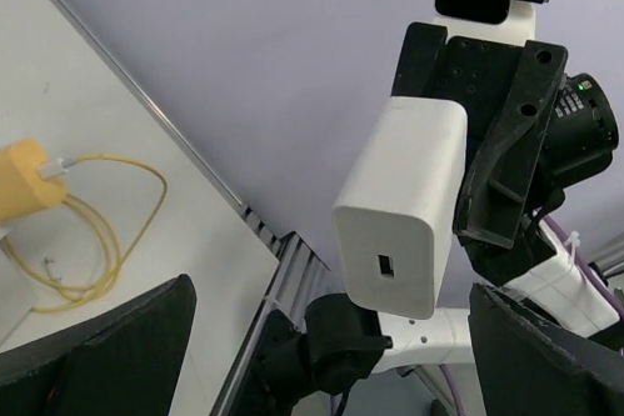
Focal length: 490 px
Is `depth(the white socket block at 394,208) - depth(the yellow boxy plastic plug)` positive or negative?
Negative.
If the yellow boxy plastic plug is handed over to where the white socket block at 394,208 sits, which way does it travel in the image, right or left?
Right.
Reading the scene right to left like a line of text, which comes first, the white socket block at 394,208 or the yellow boxy plastic plug?
The white socket block.
Were both items moved onto the same ray from the camera without changing their distances, which would be the occluded one, the white socket block at 394,208 or the yellow boxy plastic plug?
The yellow boxy plastic plug.
